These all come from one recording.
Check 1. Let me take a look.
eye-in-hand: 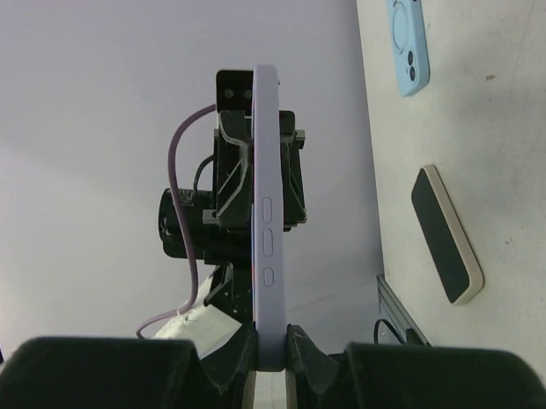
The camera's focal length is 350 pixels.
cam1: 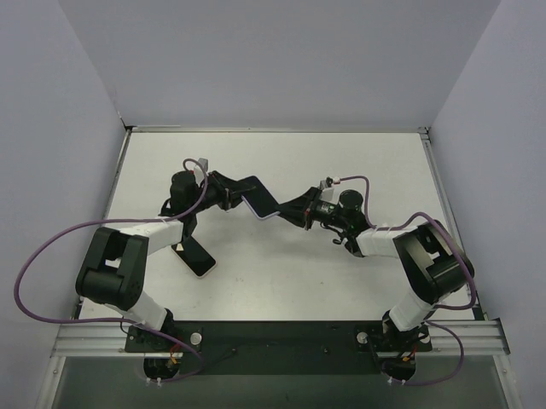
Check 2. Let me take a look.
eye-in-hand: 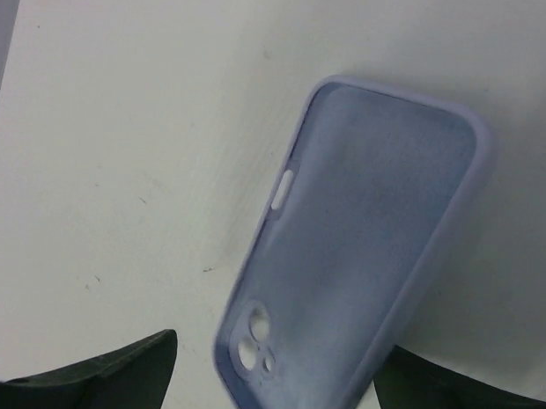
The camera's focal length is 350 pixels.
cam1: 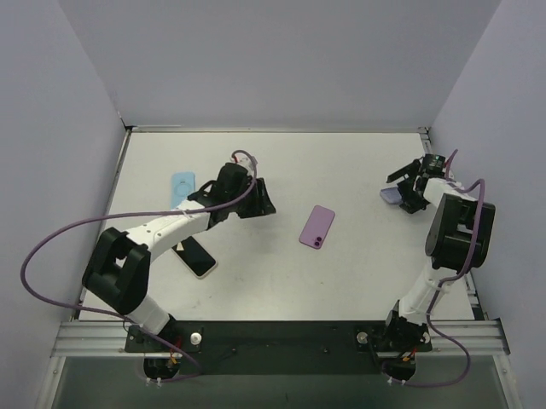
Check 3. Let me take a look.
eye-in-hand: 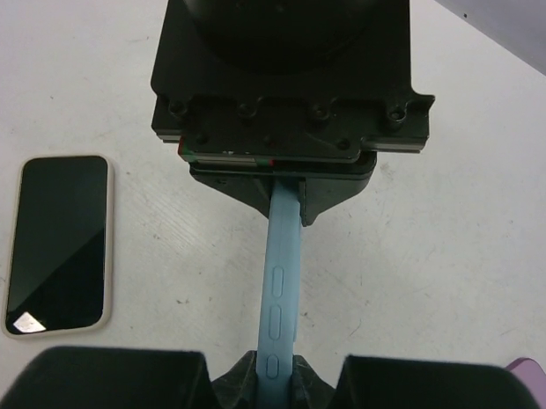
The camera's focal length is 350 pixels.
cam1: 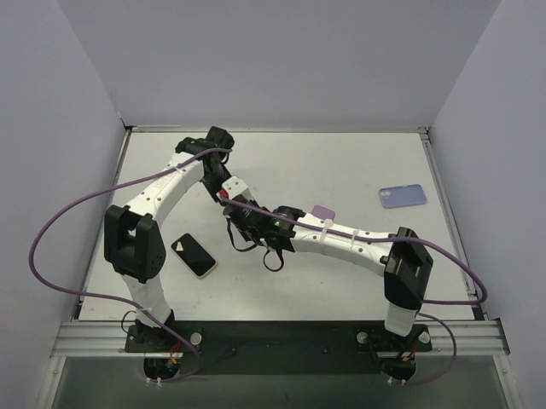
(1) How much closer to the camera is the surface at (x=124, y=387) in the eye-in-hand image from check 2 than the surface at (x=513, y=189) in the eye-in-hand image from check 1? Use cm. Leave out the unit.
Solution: 15.7
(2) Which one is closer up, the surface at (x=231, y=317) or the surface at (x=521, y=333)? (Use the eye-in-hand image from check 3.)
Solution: surface at (x=231, y=317)
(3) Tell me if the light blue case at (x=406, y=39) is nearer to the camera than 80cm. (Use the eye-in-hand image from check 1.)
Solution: yep
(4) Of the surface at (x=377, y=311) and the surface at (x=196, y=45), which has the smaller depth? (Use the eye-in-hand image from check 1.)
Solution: surface at (x=196, y=45)
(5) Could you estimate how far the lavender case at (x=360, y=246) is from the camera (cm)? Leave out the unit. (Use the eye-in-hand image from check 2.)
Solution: 12.2
